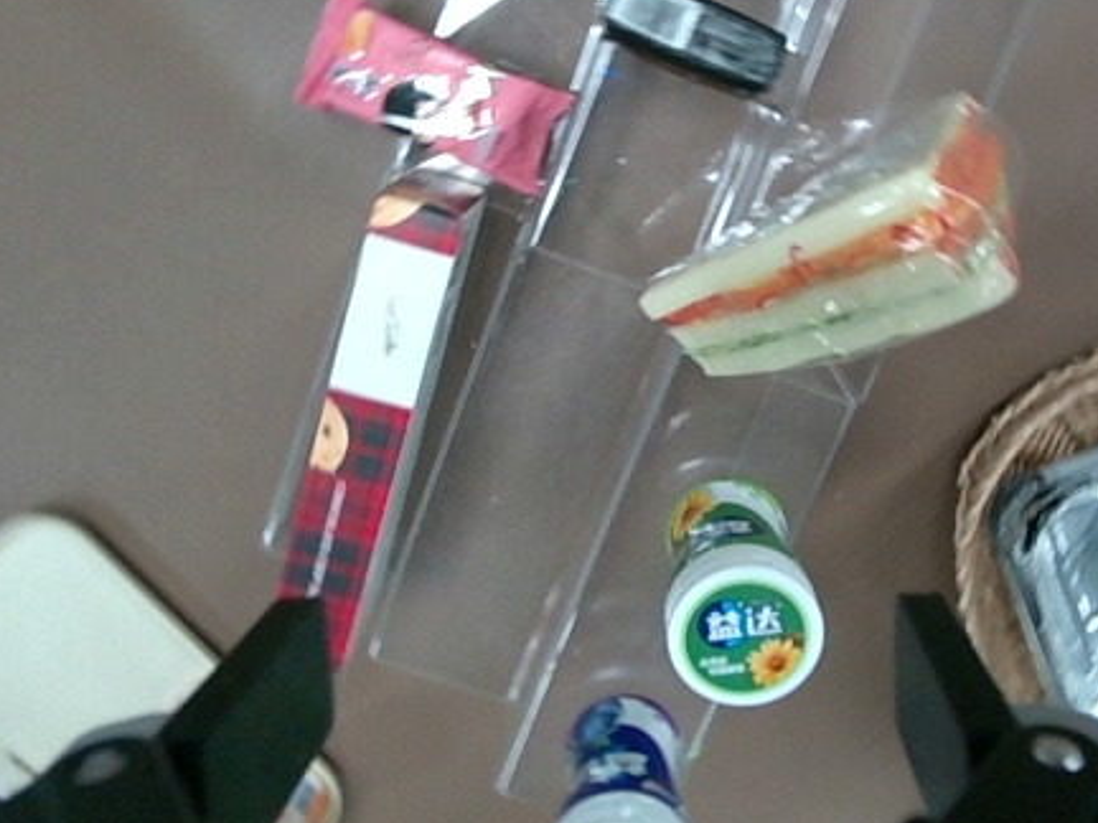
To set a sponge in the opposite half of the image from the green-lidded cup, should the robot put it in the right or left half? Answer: Left.
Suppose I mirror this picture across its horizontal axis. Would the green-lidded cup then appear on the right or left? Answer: Right.
